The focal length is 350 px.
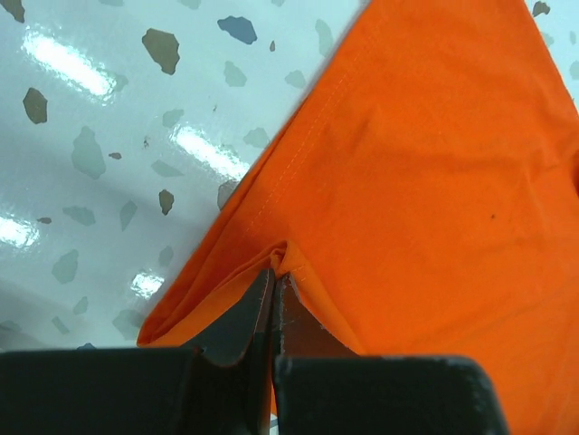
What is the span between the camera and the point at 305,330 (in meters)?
0.086

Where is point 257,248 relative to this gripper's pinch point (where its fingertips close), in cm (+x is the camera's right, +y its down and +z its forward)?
(-1.4, -0.8, 5.4)

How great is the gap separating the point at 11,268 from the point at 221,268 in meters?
0.094

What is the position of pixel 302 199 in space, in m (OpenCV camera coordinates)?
(0.004, -0.012, 0.207)

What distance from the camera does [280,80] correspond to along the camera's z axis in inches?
7.35

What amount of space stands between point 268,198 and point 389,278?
0.111 m

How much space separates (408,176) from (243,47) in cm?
13.2

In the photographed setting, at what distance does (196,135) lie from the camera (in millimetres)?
175

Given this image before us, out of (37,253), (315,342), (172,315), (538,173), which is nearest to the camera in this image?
(315,342)

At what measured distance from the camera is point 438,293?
27.6cm

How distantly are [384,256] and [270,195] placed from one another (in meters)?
0.096

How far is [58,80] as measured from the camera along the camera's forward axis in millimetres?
147

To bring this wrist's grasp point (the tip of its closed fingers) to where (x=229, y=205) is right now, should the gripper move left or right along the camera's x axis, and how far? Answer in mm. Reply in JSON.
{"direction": "left", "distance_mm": 27}

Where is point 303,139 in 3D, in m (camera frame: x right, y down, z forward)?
(0.005, -0.045, 0.197)

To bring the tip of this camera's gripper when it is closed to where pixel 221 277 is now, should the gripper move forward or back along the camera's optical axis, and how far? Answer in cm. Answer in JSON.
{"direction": "forward", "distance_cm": 4.7}

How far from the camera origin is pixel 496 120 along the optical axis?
0.259m

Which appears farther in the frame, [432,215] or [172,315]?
[432,215]

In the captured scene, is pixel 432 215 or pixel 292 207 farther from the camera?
pixel 432 215

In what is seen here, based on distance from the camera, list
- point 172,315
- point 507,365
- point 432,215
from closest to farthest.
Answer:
point 172,315
point 432,215
point 507,365

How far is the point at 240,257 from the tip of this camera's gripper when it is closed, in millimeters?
55

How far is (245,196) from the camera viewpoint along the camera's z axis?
0.631 feet

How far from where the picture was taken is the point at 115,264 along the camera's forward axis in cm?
17.3

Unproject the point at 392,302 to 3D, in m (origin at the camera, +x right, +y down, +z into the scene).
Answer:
(0.070, 0.059, 0.256)

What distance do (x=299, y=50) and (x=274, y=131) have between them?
0.045 metres

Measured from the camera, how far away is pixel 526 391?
1.203 feet

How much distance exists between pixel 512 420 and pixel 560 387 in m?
0.079

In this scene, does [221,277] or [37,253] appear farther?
[221,277]
